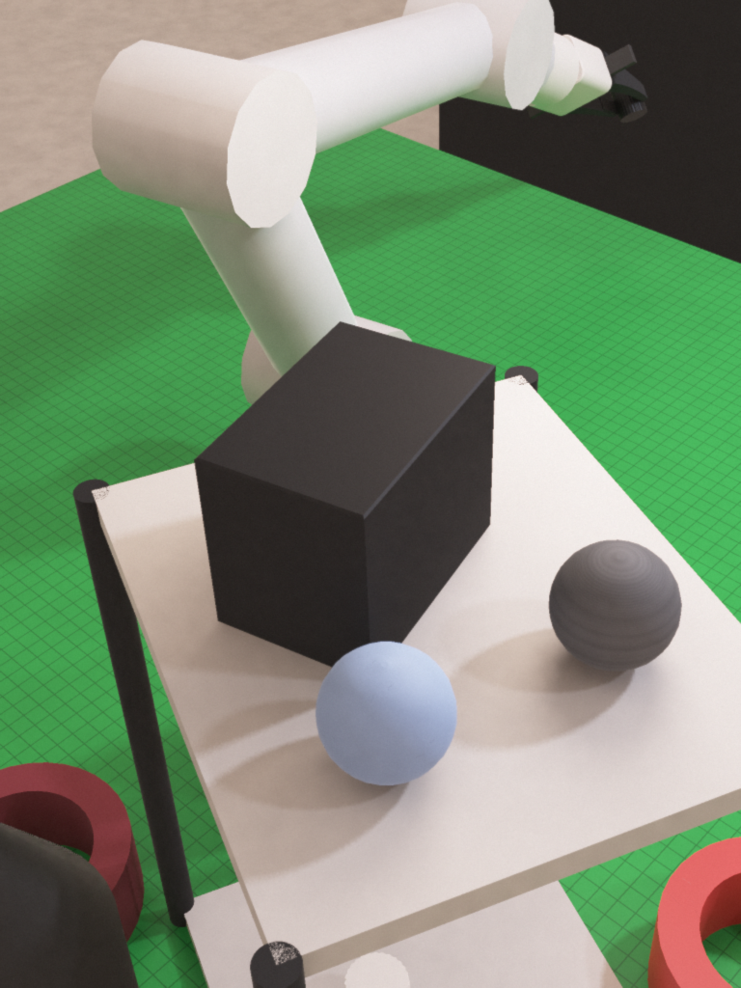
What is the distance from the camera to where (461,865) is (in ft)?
1.271

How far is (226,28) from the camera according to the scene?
414.8 cm

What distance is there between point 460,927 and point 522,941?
1.27 inches

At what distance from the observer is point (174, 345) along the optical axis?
1137 mm

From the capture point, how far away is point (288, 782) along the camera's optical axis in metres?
0.412

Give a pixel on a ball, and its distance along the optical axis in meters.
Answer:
[386, 713], 0.384 meters

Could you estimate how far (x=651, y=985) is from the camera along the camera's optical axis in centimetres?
66.3

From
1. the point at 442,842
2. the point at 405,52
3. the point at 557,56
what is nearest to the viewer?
the point at 442,842

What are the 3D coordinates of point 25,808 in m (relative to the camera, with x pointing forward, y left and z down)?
(0.729, 0.188, 0.171)

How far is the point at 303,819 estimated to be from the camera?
15.82 inches

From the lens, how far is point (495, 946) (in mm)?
681

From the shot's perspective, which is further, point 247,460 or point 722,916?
point 722,916

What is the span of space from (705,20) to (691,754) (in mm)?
2001

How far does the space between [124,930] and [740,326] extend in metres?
0.721

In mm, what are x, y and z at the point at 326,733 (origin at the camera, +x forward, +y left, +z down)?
(394, 13, 71)

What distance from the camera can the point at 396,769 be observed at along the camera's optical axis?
0.389 meters

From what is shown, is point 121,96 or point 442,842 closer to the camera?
point 442,842

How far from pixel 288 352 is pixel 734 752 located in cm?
47.7
